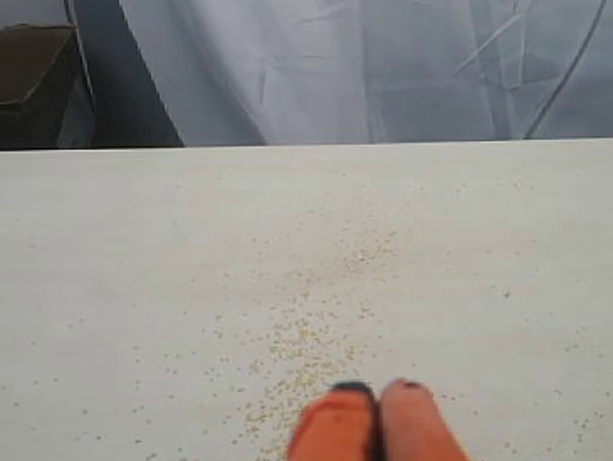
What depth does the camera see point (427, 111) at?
It's roughly 90.3 centimetres from the lens.

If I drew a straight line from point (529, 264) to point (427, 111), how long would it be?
They're about 40.8 centimetres apart.

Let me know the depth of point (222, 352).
I'd estimate 47.4 centimetres.

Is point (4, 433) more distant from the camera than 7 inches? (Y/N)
Y

